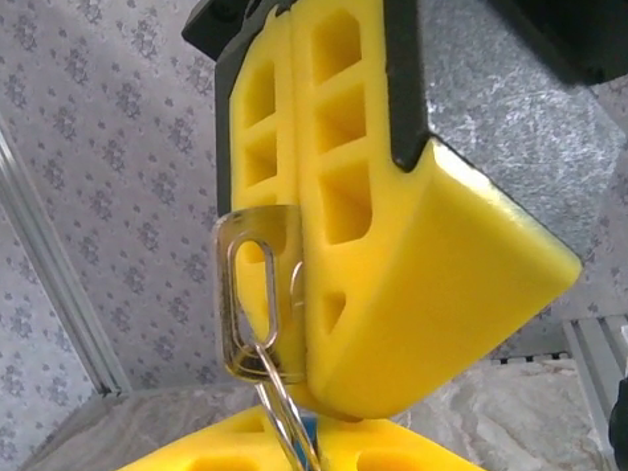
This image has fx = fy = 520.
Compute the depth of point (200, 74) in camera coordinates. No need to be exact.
665 mm

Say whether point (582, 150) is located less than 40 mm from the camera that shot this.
No

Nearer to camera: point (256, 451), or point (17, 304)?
Point (256, 451)

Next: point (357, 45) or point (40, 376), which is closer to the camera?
Point (357, 45)

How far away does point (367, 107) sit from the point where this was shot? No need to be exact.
68 mm

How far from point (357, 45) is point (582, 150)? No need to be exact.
38 mm

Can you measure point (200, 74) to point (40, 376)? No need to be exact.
527 mm

